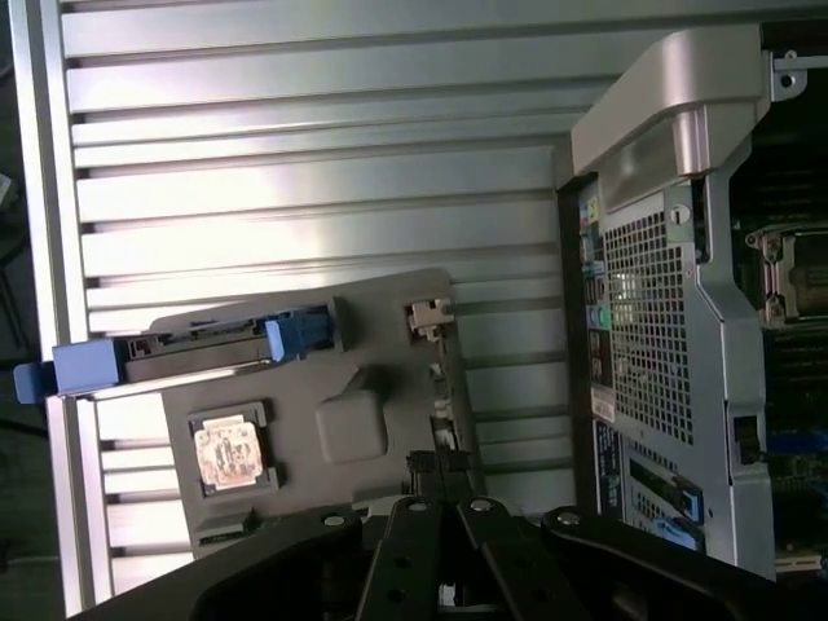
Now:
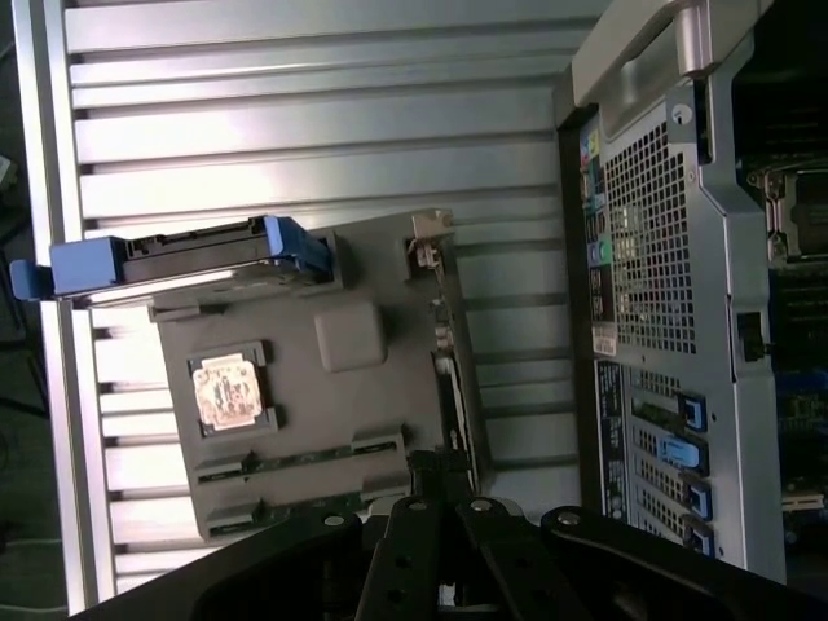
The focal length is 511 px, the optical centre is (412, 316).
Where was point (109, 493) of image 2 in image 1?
[111, 549]
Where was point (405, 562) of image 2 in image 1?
on the gripper
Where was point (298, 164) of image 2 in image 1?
[300, 223]
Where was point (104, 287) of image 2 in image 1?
[106, 387]
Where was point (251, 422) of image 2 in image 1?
[252, 482]
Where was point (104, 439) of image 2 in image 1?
[106, 496]
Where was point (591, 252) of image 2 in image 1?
[590, 314]
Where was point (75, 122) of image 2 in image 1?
[77, 181]
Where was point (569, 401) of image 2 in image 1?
[568, 457]
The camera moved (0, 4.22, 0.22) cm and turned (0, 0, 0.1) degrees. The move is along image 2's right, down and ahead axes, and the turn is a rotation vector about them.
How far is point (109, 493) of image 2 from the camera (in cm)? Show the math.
In image 1: (111, 549)
Lens distortion: small
With the camera's turn undone = (111, 549) rotated by (0, 0, -0.1) degrees = (111, 550)
Disparity in y = 550 - 493 = 57 px
Pixels from centre = 550 - 316 = 234 px
Depth = (focal length · move down - pixels from centre · move ahead) / disparity = (511 · 4.22 - 234 · 0.22) / 57 = (2156.42 - 51.48) / 57 = 2104.94 / 57 = 36.9 cm
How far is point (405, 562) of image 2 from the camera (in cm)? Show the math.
In image 1: it moves with the camera, so can't triangulate
Estimated depth ≈ 8.6 cm
